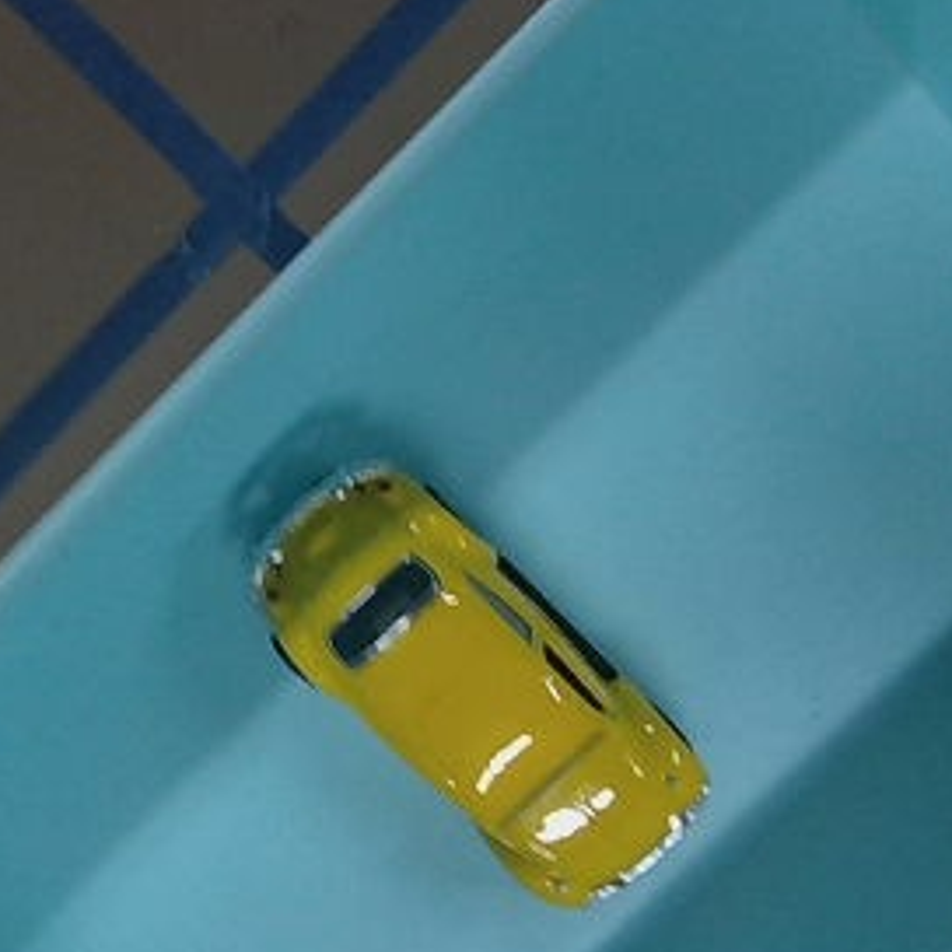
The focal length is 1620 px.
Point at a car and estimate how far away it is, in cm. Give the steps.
Position in the image: (397, 607)
Edge pixels: (291, 510), (655, 858)
Size in the image = √((655 - 291)² + (858 - 510)²) = 504 px
Real size ≈ 10.6 cm
Distance from the camera = focal length × real size / size in the image = 1620 × 10.6 / 504 = 34.1 cm
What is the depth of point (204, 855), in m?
0.366
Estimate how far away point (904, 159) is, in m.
0.334
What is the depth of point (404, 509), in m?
0.325
